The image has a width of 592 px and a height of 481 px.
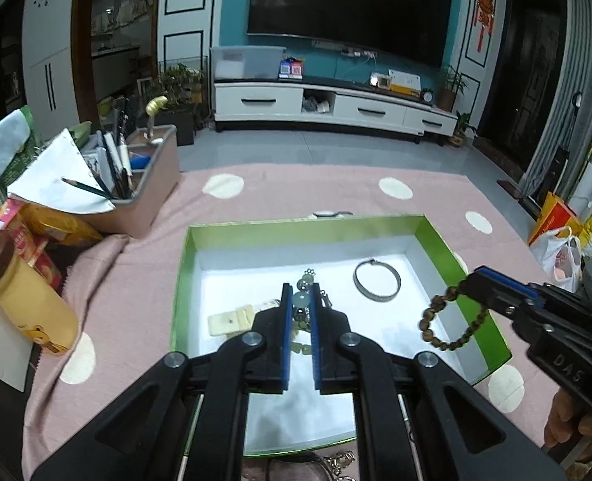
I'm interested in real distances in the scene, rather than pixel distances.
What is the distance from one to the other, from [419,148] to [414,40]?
982 millimetres

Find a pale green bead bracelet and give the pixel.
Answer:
[301, 300]

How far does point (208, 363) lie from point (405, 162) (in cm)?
181.4

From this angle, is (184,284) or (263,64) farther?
(263,64)

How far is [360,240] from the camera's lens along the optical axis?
0.295m

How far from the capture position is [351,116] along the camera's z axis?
1.667m

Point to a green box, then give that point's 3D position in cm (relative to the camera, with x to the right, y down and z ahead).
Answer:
(439, 243), at (16.7, 0.6, 26.0)

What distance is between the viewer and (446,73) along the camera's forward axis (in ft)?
5.370

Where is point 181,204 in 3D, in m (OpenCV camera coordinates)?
(-0.181, -0.055, 0.368)

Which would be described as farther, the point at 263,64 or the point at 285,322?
the point at 263,64

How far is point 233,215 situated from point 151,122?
0.599ft

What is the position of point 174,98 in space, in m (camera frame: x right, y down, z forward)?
(-0.872, -0.991, 1.423)

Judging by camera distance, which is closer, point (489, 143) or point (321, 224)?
point (321, 224)

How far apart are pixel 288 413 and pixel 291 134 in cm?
177.1

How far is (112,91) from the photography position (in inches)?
80.16

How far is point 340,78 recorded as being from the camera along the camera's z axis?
172.2 centimetres

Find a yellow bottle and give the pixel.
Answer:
(25, 298)

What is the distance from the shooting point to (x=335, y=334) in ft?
0.280

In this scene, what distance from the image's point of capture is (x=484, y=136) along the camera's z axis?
213.4 cm

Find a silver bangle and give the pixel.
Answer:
[377, 280]

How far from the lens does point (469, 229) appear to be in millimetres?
396
